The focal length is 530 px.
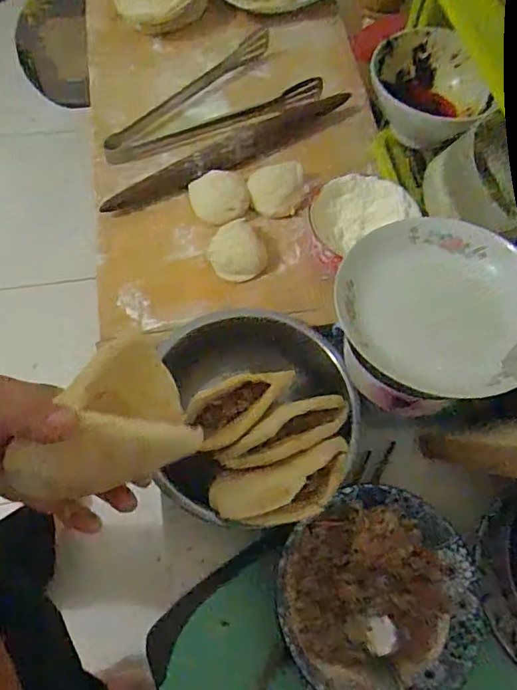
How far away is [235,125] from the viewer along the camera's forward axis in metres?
0.662

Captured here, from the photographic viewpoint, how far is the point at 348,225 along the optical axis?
0.584m

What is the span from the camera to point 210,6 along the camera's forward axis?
75.3 centimetres

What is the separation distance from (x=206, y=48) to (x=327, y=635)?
2.473 feet

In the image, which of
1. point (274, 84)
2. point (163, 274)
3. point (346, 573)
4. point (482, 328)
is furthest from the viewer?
point (274, 84)

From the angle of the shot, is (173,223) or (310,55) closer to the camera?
(173,223)

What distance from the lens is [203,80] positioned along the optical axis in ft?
2.294

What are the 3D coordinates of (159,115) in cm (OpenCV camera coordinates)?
(-12.7, -29.7, 68.7)

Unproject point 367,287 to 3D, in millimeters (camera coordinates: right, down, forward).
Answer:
(112, -59, 550)

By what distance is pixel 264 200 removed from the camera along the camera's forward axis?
0.602 meters

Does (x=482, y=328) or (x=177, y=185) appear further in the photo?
(x=177, y=185)

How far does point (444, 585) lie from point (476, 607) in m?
0.028

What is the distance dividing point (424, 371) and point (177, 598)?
0.322 meters

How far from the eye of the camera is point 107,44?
29.51 inches

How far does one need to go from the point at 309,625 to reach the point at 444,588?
0.379 ft

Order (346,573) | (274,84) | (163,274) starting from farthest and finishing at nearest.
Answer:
(274,84)
(163,274)
(346,573)

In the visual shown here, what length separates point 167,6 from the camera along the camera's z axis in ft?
2.425

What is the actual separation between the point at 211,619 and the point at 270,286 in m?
0.327

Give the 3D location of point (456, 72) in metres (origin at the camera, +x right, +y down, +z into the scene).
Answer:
(0.222, -0.305, 0.597)

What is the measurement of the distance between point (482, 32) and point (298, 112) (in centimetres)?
22.3

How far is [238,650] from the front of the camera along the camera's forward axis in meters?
0.452

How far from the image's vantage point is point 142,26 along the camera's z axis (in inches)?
29.31

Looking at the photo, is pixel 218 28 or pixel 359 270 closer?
pixel 359 270
